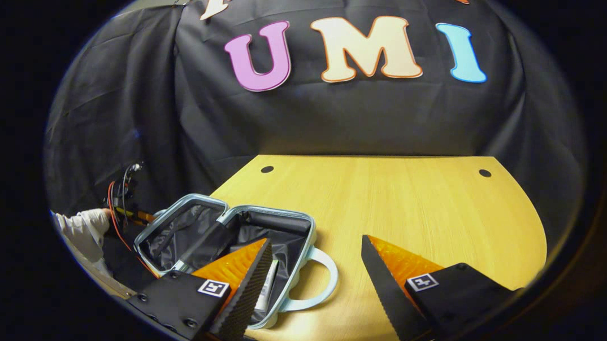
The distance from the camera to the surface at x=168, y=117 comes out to 66 cm.
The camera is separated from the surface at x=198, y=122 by 75 cm.
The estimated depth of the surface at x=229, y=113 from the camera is 71 cm.
